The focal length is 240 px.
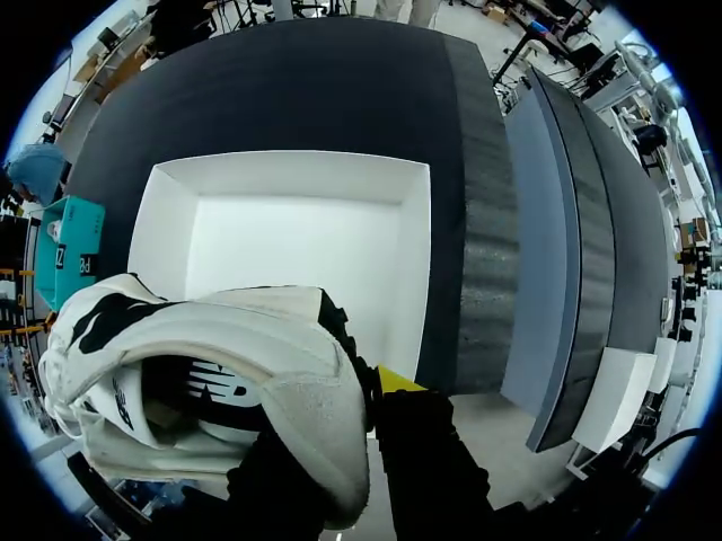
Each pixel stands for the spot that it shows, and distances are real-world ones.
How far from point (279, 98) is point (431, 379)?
617 mm

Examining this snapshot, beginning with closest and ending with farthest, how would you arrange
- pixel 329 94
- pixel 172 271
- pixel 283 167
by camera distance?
pixel 283 167, pixel 172 271, pixel 329 94

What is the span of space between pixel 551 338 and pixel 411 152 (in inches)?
23.25

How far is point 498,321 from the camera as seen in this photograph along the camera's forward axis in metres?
0.375

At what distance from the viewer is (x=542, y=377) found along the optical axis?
0.474 m

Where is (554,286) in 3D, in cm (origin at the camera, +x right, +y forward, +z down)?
(54.0, 49.5, 3.0)

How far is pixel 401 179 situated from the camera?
277 millimetres

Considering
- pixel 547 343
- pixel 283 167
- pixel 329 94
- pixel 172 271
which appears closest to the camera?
pixel 283 167

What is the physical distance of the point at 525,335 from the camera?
23.07 inches

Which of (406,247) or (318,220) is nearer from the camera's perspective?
(406,247)

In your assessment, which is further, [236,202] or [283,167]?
[236,202]

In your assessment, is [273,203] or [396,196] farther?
[273,203]

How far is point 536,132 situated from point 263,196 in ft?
2.808

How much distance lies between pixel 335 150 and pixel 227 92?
34.2 centimetres

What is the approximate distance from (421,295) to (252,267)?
267 mm

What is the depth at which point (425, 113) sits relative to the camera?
38.5cm

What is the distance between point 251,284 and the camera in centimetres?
35.6

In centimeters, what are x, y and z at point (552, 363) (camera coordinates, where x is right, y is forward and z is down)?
(52.1, 45.1, 23.6)

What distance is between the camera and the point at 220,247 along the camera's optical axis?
356mm

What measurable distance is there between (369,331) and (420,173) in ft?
0.782

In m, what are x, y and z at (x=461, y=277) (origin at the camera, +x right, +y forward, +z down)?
(0.173, 0.374, 0.003)

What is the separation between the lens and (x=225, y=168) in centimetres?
25.9

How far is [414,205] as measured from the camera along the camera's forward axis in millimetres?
284
